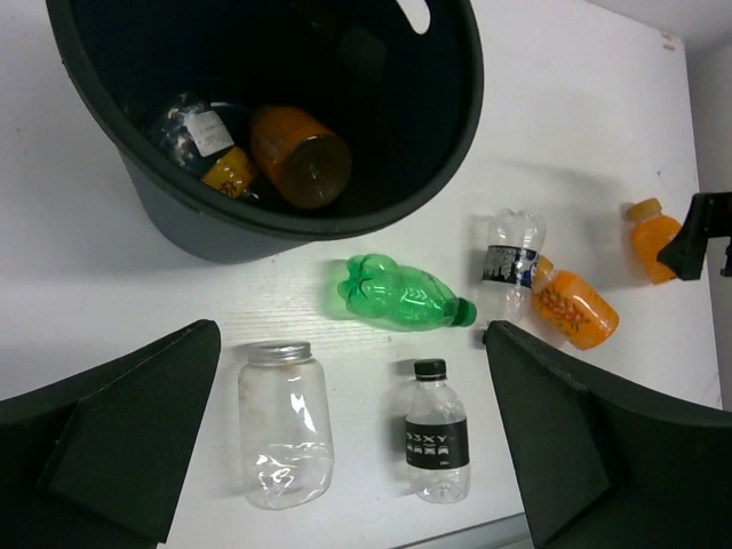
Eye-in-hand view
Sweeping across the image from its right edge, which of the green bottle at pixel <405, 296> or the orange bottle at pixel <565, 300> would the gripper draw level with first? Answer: the orange bottle
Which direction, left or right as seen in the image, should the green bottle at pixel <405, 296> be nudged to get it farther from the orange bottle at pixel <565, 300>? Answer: left
